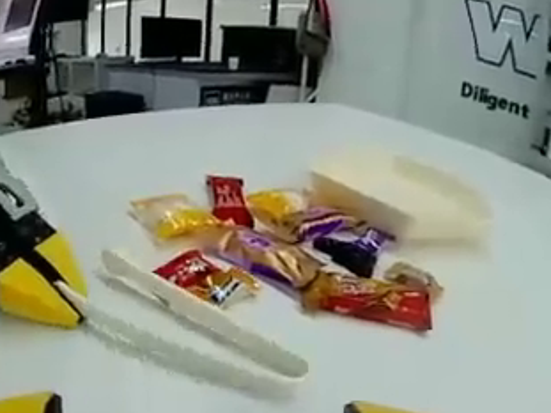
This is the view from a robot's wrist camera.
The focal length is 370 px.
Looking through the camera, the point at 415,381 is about 17.6 centimetres away.
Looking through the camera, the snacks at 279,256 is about 24.9 centimetres away.
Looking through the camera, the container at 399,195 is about 42.5 centimetres away.
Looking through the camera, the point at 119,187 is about 35.5 centimetres away.
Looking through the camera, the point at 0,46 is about 69.1 centimetres away.
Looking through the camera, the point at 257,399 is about 15.5 centimetres away.
